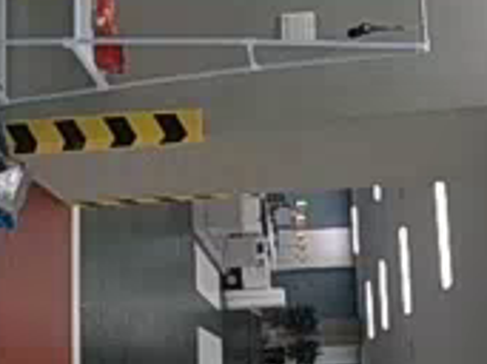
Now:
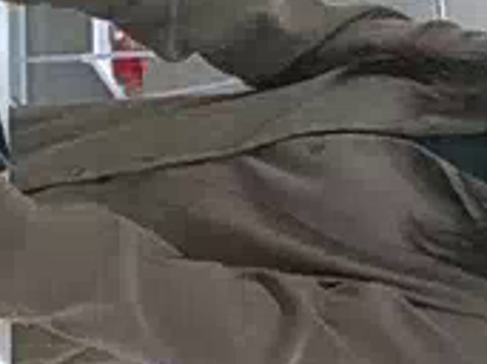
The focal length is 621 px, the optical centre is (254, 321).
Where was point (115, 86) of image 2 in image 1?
[96, 73]
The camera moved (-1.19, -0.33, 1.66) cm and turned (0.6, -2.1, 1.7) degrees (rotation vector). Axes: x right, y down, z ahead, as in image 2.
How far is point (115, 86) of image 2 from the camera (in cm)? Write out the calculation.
Match in image 1: (96, 73)
Lens distortion: small
Without the rotation = (96, 73) rotated by (-0.6, 2.1, -1.7) degrees = (114, 87)
Disparity in x = 114 - 115 = -1 px, too small to triangulate
Estimated depth ≈ 209.2 cm
